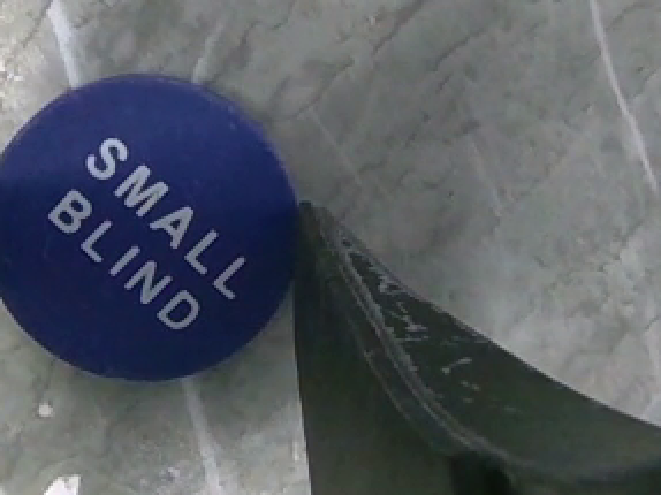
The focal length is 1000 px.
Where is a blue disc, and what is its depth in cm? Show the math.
Location: (137, 194)
Opposite edges: (141, 77), (141, 378)
Size in pixels = 378 - 77 = 301 px
Physical size ≈ 4.7 cm
Distance = focal length × physical size / size in pixels = 1000 × 4.7 / 301 = 15.6 cm
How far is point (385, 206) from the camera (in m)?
0.152
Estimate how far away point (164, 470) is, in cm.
16.3
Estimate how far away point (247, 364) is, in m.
0.158
